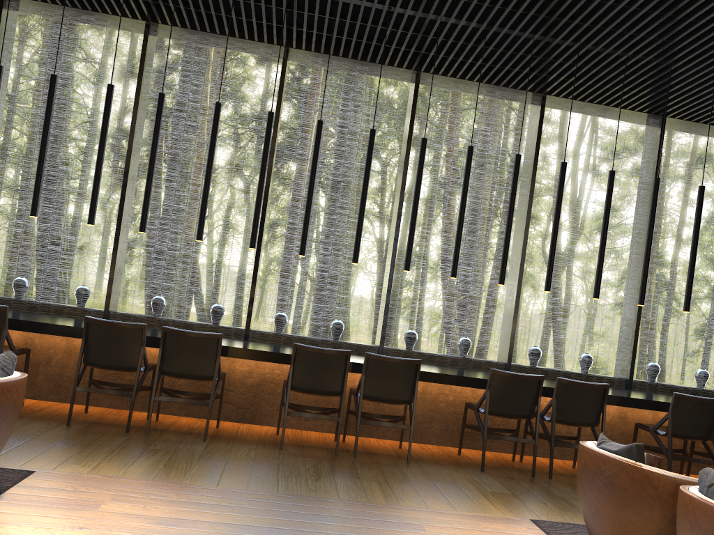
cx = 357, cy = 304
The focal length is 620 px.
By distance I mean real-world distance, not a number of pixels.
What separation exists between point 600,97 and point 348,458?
5052 millimetres

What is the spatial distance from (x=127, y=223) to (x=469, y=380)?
13.1 ft

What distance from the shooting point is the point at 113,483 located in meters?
3.41

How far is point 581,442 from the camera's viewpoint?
3315mm

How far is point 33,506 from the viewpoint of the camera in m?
2.93

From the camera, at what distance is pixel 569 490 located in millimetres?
4724

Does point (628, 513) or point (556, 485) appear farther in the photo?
point (556, 485)

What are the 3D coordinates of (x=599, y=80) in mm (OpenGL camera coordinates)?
(2607, 2408, -6642)

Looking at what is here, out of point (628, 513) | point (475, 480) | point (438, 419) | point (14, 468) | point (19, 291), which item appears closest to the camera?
point (628, 513)

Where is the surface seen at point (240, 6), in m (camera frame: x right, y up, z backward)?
(-1.23, 3.14, -6.51)

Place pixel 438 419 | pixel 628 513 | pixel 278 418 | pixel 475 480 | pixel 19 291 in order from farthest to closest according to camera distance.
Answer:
pixel 19 291
pixel 438 419
pixel 278 418
pixel 475 480
pixel 628 513

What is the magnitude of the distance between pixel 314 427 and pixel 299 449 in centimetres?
80

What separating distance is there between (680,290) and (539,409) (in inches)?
138

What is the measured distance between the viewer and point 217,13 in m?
6.36

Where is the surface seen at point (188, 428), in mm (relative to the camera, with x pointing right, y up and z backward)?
(-1377, -1021, -5049)

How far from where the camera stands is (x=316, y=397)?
5.64 m

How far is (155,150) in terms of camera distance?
5503 millimetres

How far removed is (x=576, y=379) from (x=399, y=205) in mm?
2917

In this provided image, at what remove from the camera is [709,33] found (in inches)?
211

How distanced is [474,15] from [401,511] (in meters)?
4.45

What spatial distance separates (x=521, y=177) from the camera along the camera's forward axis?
24.5ft

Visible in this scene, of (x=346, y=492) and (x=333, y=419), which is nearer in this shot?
(x=346, y=492)

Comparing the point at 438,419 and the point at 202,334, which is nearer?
the point at 202,334
